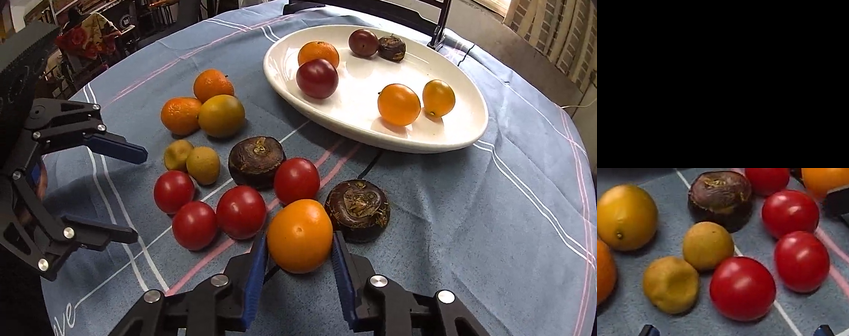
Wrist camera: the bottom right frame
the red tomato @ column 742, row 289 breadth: 3.0 centimeters.
